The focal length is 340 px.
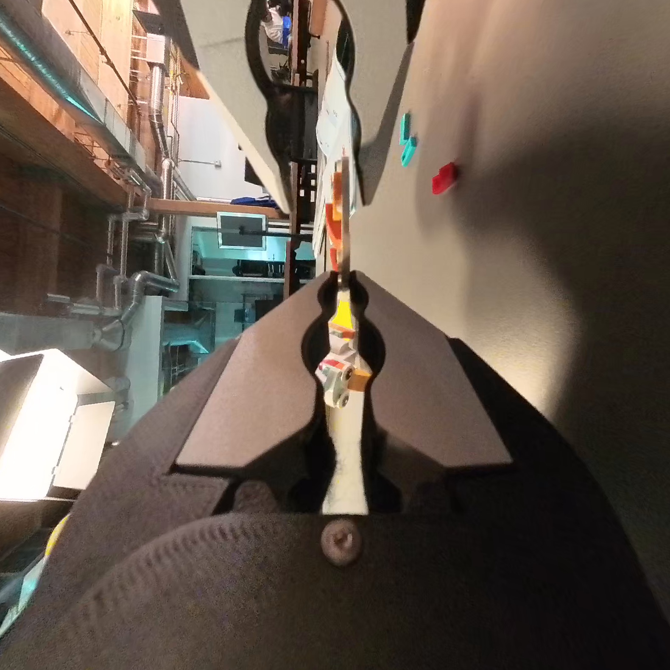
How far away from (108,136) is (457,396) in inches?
197.78

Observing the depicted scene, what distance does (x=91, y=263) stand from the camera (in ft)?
15.165

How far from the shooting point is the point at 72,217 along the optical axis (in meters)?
4.285

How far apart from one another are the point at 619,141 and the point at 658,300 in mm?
38

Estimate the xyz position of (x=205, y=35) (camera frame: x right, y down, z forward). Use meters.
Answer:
(-0.043, -0.101, 0.108)

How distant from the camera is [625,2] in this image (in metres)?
0.069

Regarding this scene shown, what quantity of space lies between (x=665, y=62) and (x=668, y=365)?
61mm

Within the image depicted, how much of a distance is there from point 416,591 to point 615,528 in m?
0.036

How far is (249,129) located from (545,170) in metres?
0.106

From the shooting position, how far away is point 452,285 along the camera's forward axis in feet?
0.488

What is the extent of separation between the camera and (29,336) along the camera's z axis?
3038mm

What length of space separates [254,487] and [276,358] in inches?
1.34

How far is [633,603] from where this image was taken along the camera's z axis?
49mm

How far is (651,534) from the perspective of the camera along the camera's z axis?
0.231 ft

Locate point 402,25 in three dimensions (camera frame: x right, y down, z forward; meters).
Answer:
(0.022, -0.103, 0.104)

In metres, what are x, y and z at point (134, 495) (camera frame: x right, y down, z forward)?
(-0.035, 0.027, 0.063)

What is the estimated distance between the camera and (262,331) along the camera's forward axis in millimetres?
99

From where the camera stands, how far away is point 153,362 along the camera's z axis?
16.578 ft
